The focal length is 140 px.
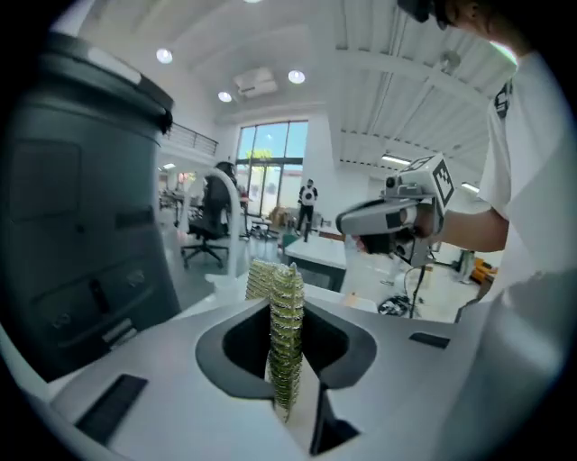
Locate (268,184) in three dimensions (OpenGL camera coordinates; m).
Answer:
(-0.695, 1.850, -5.112)

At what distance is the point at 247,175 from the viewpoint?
5267 millimetres

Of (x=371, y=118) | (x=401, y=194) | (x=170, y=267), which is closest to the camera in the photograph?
(x=401, y=194)

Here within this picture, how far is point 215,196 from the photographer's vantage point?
122.8 cm

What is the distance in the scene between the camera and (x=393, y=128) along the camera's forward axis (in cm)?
172.1

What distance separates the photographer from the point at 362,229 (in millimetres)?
152

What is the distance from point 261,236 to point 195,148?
15.817 ft

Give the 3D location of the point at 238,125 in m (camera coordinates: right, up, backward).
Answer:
(-2.070, 4.629, -4.875)

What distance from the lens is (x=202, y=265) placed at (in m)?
1.398

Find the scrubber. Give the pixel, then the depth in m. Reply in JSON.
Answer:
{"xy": [286, 333], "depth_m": 0.079}

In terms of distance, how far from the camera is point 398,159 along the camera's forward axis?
93.70 inches

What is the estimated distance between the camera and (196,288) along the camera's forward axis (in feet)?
3.404

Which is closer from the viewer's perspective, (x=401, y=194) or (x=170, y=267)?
(x=401, y=194)

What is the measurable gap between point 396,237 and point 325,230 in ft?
6.149

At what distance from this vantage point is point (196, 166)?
489.0 centimetres

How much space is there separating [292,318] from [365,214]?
135mm

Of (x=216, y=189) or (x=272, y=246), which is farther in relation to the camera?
(x=272, y=246)

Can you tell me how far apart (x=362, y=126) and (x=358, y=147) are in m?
0.829
